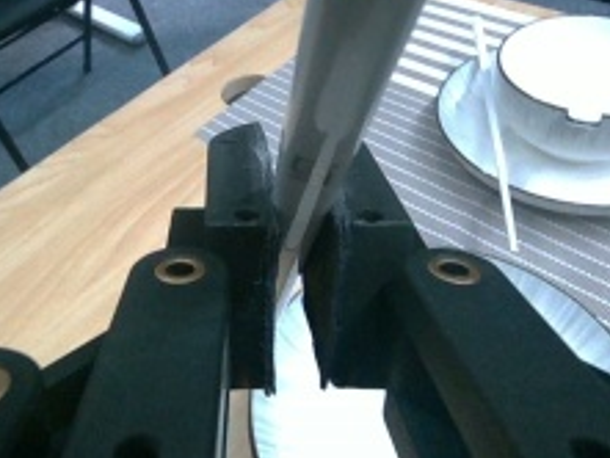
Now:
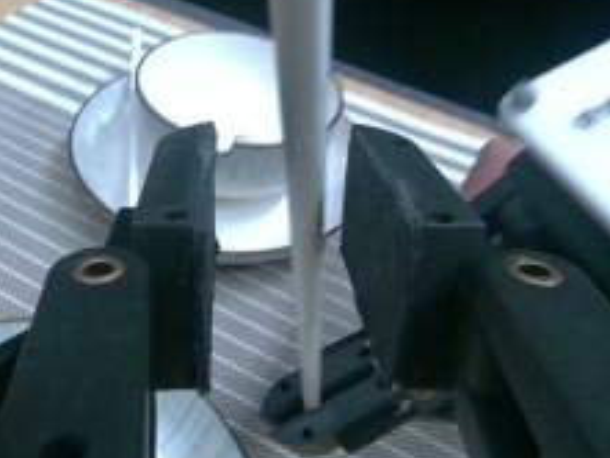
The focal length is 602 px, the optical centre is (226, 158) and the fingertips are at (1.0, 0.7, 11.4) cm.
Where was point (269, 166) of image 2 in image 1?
out of view
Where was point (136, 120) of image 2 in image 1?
[492, 97]
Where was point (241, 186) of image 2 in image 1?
[602, 151]
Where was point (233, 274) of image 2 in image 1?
out of view
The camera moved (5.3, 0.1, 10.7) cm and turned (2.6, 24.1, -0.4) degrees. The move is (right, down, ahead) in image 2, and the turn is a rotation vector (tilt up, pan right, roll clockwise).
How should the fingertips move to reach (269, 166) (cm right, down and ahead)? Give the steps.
Match in image 1: out of view, so can't triangulate
Depth by eye ~ 30.3 cm
Right of the camera = (x - centre x) * depth / focal length = (269 - 226) * 30.3 / 602 = 2.2 cm
Down from the camera = (y - centre y) * depth / focal length = (166 - 158) * 30.3 / 602 = 0.4 cm
Offset = (right, down, depth) - fingertips = (2.2, 0.4, 30.3) - (1.0, 0.7, 11.4) = (1.2, -0.3, 18.9) cm
If I closed now, would that point be between the fingertips? no
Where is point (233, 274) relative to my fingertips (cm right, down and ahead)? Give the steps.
Match in image 1: out of view, so can't triangulate
Depth by eye ~ 32.5 cm
Right of the camera = (x - centre x) * depth / focal length = (233 - 226) * 32.5 / 602 = 0.4 cm
Down from the camera = (y - centre y) * depth / focal length = (274 - 158) * 32.5 / 602 = 6.3 cm
Offset = (right, down, depth) - fingertips = (0.4, 6.3, 32.5) - (1.0, 0.7, 11.4) = (-0.6, 5.6, 21.1) cm
If I closed now, would that point be between the fingertips? no
